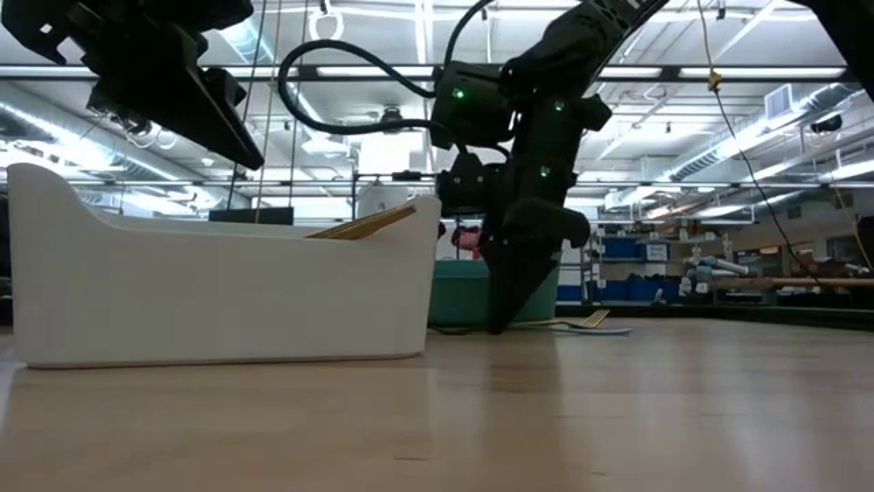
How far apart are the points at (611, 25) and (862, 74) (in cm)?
23.8
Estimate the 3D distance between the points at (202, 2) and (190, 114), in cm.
8.5
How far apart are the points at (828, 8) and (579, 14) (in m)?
0.234
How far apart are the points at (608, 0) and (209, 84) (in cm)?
33.8
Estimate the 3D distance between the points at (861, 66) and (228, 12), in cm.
53.4
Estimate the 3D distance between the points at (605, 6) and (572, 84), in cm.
8.1
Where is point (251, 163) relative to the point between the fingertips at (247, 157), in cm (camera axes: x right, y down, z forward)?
-0.4, 0.1, 1.6
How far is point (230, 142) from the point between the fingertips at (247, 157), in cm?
2.3
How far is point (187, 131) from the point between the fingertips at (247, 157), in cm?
3.9
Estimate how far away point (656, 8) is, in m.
0.399
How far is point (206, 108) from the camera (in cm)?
27.2
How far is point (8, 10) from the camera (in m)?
0.202
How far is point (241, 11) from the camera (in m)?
0.320
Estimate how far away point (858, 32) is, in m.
0.388
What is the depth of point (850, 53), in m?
0.403
